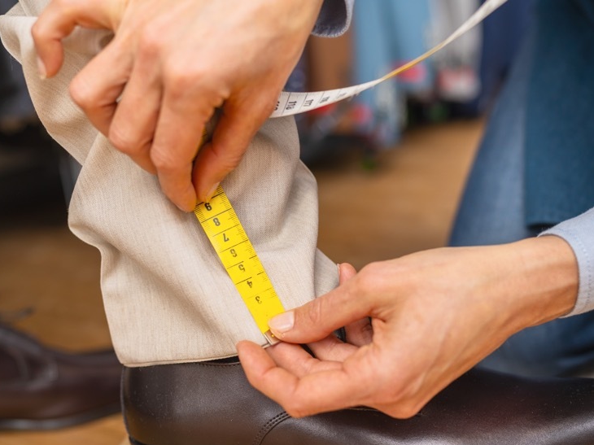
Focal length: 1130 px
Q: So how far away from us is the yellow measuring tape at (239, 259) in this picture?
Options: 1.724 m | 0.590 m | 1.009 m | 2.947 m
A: 0.590 m
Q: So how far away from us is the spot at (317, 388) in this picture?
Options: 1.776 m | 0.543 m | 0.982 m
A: 0.543 m
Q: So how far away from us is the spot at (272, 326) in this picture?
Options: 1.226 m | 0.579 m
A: 0.579 m
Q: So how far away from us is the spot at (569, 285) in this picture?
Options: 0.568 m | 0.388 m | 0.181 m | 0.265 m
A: 0.568 m
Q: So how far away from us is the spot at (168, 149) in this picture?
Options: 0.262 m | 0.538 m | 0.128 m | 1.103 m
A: 0.538 m
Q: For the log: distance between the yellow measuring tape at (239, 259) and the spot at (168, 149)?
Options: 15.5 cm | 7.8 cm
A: 7.8 cm
